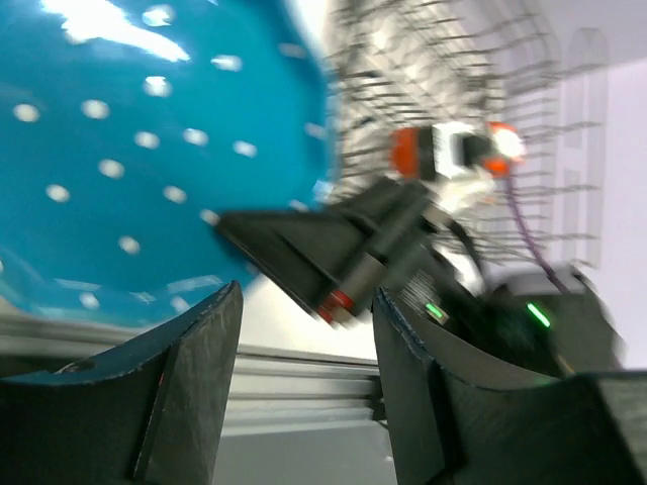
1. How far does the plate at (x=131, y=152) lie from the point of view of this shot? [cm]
19.3 centimeters
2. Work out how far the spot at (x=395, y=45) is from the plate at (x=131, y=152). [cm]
58.2 centimeters
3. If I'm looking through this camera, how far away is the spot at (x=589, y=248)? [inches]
31.8 inches
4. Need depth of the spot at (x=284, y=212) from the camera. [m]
0.224 meters
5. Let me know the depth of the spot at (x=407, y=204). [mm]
224 millimeters
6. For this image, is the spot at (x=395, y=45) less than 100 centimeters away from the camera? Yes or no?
yes
